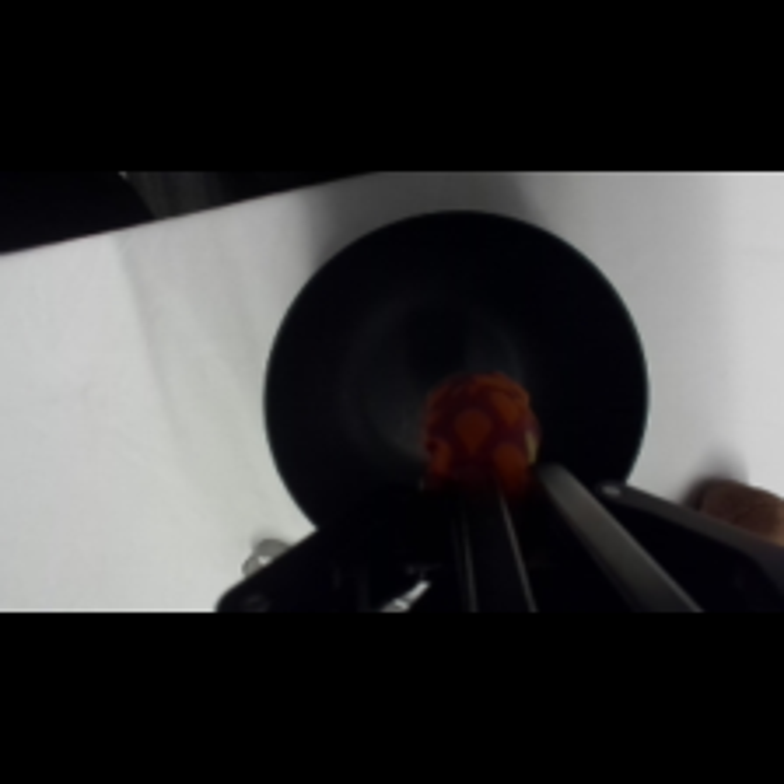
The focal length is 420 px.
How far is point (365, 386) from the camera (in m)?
0.251
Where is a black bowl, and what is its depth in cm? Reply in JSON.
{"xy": [411, 306], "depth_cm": 24.3}
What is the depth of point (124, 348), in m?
0.252
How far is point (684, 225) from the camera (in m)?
0.239
